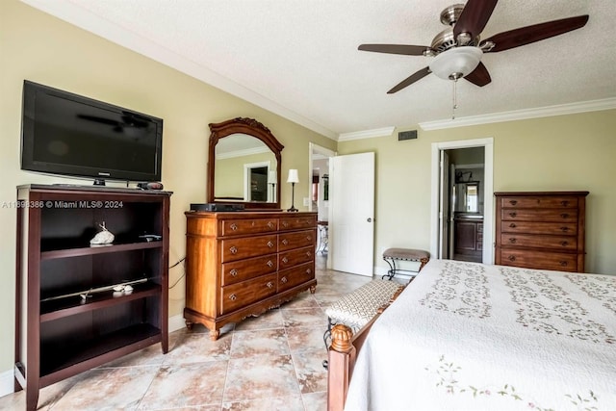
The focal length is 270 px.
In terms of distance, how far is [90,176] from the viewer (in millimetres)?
1751

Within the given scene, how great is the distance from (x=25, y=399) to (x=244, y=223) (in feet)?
5.46

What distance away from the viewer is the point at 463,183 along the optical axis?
20.9 ft

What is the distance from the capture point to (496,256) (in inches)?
129

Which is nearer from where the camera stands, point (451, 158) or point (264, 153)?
point (264, 153)

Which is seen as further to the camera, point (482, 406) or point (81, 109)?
point (81, 109)

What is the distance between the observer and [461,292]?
155 centimetres

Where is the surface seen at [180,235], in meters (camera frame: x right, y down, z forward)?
(-1.17, 0.27, 2.44)

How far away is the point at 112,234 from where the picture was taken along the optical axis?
189 cm

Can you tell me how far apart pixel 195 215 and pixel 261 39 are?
1.55m

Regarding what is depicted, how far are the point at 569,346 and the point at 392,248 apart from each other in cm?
338

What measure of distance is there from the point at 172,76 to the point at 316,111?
1.89 m

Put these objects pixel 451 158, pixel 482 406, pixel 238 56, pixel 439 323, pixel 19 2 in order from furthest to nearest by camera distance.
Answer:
pixel 451 158 > pixel 238 56 > pixel 19 2 > pixel 439 323 > pixel 482 406

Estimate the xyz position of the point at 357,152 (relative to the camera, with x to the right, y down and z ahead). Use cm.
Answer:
(89, -95, 480)

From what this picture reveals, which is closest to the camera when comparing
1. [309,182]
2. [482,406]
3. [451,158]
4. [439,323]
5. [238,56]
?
[482,406]

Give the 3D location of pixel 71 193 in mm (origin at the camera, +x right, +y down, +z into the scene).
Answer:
(-1342, -66, 1515)

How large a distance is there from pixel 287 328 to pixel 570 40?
332 centimetres

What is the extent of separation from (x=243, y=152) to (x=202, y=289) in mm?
1553

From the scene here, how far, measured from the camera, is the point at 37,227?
1428 millimetres

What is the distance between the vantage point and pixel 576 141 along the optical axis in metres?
3.38

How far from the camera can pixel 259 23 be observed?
76.2 inches

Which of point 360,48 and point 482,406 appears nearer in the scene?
point 482,406

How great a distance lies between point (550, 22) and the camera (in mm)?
1459
